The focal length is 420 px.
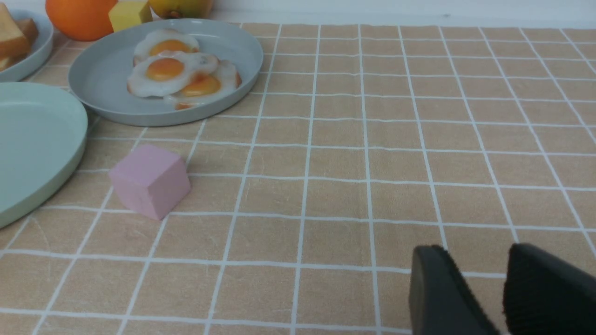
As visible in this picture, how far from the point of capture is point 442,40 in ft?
1.606

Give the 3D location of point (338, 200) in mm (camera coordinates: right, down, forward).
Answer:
(23, 18, 308)

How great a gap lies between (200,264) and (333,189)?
4.33 inches

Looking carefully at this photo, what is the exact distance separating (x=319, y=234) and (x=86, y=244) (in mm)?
155

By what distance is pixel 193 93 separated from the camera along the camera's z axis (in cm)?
39.2

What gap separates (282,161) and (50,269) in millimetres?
174

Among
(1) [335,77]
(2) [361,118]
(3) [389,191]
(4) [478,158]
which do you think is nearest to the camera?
(3) [389,191]

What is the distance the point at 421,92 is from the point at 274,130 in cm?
15.2

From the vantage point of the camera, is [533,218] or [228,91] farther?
[228,91]

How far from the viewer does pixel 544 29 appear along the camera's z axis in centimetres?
51.1

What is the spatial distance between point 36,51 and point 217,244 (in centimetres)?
35.0

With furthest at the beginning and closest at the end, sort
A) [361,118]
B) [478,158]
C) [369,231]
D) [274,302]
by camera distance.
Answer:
[361,118] → [478,158] → [369,231] → [274,302]

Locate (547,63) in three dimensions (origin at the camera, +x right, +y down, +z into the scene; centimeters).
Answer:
(25.5, -11.8, 45.0)

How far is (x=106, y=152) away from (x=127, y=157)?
6.9 centimetres

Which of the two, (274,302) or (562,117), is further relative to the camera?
(562,117)

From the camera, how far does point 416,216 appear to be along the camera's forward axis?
0.297 m

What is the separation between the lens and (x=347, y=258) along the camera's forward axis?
0.271 m

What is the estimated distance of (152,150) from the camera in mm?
298

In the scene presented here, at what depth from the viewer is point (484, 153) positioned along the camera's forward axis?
34.5cm

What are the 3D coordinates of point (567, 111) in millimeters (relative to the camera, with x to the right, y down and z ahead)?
(237, -58, 387)

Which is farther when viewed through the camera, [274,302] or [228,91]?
[228,91]

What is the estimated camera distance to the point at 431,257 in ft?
0.330

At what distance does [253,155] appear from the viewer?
0.345 meters
